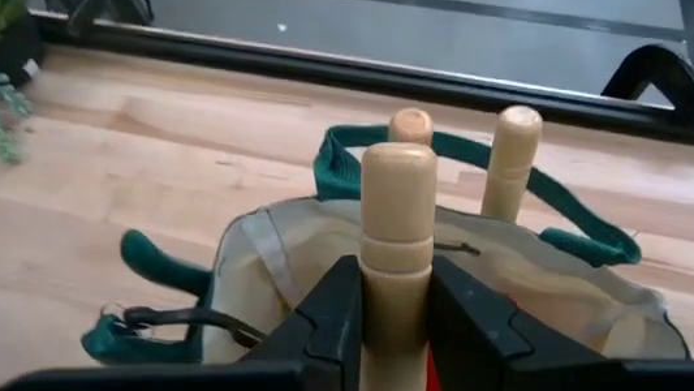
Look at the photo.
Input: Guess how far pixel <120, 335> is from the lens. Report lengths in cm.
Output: About 14.2 centimeters from the camera.
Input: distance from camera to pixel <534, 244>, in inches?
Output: Roughly 7.1 inches.
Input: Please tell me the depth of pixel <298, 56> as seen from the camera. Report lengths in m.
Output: It's 0.421 meters away.
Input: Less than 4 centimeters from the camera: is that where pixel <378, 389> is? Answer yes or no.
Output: no
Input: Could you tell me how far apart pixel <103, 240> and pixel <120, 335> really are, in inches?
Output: ~9.4 inches
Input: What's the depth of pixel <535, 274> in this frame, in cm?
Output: It's 19.3 centimeters away.
